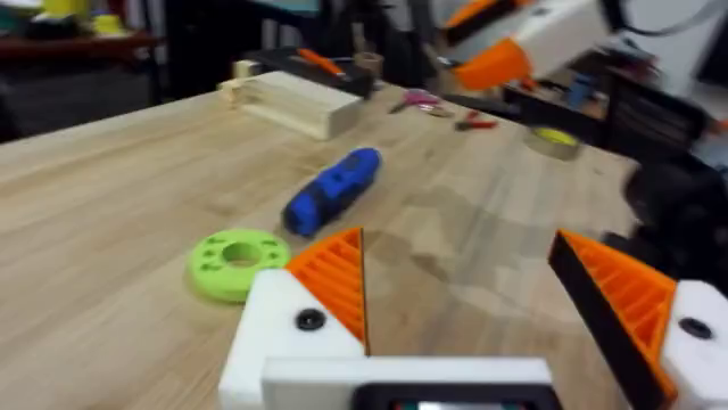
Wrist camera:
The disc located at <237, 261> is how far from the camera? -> Approximately 39.9 centimeters
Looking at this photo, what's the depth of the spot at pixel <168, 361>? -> Approximately 30.2 centimeters
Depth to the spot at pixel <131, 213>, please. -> Approximately 43.8 centimeters
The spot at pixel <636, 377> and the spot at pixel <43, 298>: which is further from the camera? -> The spot at pixel <43, 298>
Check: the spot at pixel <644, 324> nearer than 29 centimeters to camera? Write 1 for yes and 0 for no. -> 1
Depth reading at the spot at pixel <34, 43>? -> Approximately 120.0 centimeters
